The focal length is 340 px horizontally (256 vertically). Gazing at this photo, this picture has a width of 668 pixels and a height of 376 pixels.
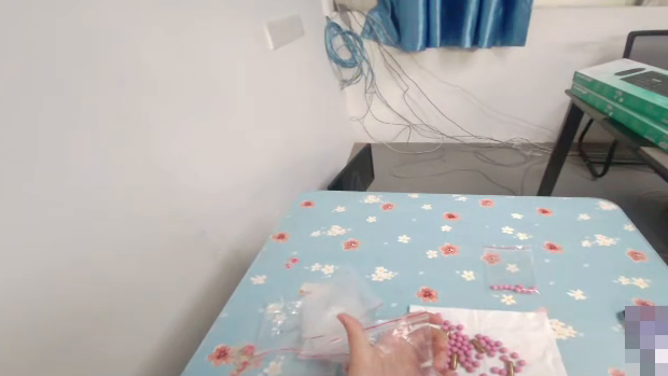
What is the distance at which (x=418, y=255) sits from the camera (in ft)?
1.680

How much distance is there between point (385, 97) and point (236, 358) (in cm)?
190.1

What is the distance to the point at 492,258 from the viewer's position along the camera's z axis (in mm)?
480

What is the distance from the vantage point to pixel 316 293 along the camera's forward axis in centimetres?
48.0

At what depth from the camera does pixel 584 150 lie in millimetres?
1897

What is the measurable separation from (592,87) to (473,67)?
1.077m

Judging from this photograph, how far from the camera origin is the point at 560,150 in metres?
1.073

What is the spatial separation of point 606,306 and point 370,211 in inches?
15.39

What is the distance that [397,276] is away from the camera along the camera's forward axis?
0.484m

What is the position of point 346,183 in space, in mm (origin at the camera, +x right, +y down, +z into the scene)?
(57, -22, 1382)

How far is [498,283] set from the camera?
0.441 metres

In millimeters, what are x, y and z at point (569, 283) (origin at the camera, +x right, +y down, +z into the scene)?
(316, 174, 419)

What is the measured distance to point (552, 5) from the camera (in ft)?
4.980

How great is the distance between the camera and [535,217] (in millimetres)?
542

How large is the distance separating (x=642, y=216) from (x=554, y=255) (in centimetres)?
130.9

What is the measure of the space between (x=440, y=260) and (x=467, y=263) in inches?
1.56

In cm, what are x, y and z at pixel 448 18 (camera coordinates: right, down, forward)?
(53.1, -105.4, 149.1)

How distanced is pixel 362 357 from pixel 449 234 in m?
0.294
